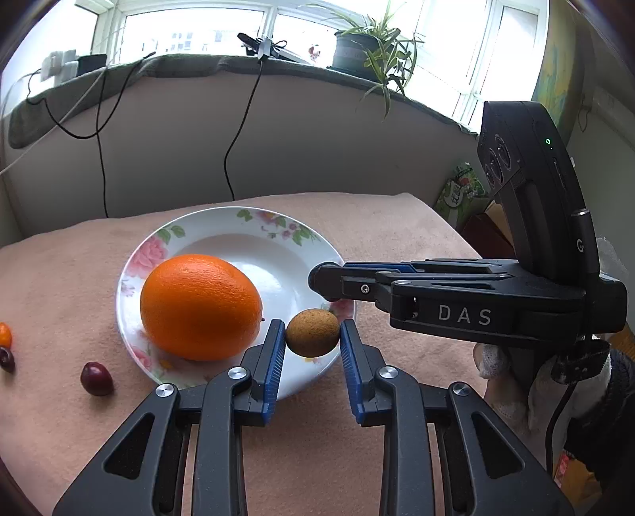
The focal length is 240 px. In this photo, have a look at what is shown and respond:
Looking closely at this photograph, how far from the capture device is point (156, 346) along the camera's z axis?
0.405 ft

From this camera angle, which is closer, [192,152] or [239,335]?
[239,335]

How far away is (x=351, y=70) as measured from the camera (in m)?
0.400

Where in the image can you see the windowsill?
(206, 65)

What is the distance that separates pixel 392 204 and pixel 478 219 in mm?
502

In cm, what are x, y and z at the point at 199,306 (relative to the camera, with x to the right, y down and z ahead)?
(-5.7, 2.2, 11.2)

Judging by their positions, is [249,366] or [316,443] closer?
[249,366]

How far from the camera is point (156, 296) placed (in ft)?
0.353

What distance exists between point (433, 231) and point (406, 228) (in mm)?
58

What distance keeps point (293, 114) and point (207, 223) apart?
0.286 metres

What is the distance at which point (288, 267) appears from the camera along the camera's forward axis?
21.5 centimetres

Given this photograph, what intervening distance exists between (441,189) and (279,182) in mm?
587

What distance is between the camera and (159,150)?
0.996 feet

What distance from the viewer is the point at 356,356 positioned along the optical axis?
0.295ft

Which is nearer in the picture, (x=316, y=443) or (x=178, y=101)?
(x=316, y=443)

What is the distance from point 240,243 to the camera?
0.220 metres

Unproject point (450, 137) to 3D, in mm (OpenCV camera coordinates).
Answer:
(408, -374, 568)

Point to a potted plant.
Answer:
(360, 50)

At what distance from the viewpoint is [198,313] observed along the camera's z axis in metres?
0.112
